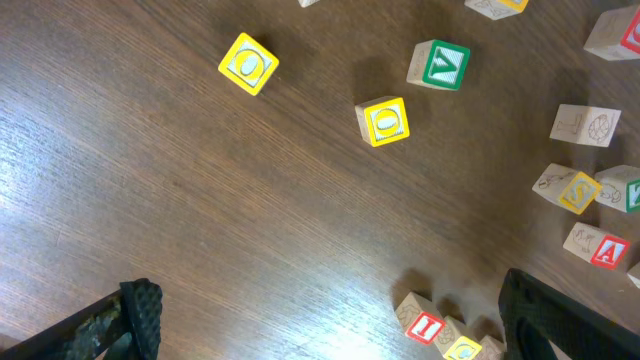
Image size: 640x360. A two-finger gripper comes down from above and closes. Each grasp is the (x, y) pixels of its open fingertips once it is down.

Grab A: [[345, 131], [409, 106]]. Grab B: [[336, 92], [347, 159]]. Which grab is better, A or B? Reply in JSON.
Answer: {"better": "A", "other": "slips"}

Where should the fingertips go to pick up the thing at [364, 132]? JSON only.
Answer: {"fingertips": [[346, 128], [408, 110]]}

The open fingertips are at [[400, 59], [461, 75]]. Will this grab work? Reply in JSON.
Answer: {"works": true}

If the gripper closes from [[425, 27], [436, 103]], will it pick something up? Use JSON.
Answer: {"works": true}

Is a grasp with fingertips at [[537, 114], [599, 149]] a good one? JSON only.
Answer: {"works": true}

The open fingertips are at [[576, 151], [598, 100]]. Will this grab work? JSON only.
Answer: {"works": true}

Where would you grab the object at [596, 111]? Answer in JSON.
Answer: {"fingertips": [[558, 151], [588, 95]]}

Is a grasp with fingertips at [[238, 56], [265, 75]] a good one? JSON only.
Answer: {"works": false, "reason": "too_narrow"}

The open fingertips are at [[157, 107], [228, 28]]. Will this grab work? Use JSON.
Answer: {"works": false, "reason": "slips"}

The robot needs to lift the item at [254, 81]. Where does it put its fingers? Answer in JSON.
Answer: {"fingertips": [[221, 42], [280, 89]]}

